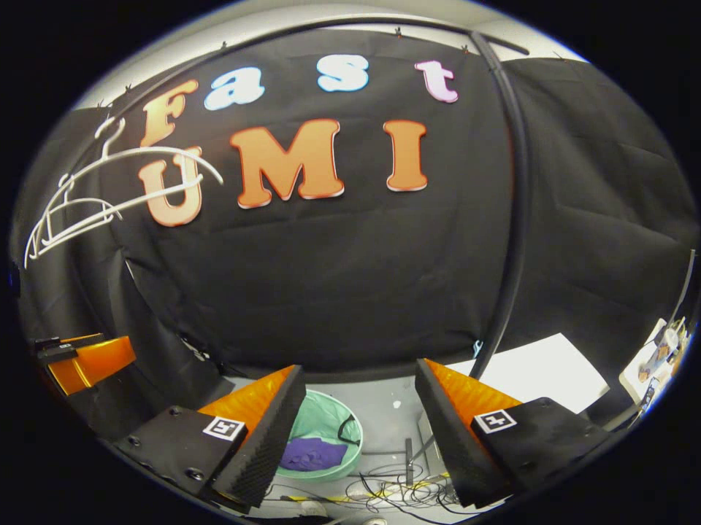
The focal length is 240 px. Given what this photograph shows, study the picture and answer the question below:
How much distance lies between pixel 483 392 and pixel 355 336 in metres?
1.064

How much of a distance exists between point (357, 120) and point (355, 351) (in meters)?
1.205

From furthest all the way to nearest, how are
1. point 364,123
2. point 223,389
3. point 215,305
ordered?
point 223,389
point 215,305
point 364,123

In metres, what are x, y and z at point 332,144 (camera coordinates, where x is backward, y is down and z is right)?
(-0.727, -0.477, -0.064)

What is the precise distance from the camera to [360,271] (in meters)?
0.957

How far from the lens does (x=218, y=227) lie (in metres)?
0.789

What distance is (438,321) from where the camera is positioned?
1127 millimetres

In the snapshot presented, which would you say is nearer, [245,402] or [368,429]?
[245,402]

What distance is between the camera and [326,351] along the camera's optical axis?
44.63 inches

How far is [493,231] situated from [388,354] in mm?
912

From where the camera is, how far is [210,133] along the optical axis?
2.040ft

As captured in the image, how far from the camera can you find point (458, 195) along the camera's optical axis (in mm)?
868

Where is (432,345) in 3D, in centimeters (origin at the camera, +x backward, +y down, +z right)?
(-120.4, 53.7, 47.2)

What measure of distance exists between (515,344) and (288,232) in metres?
1.607

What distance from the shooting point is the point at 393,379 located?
121.2 cm

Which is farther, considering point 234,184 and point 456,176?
point 456,176

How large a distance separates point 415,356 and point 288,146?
1.345m

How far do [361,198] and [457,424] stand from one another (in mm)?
837

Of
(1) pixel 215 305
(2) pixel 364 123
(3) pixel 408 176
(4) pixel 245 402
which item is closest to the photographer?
(4) pixel 245 402

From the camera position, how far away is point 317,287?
962 mm

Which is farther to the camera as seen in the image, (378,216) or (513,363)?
(513,363)

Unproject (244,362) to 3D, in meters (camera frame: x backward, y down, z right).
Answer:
(-1.142, 0.658, -0.616)

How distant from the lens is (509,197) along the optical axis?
89.5 centimetres
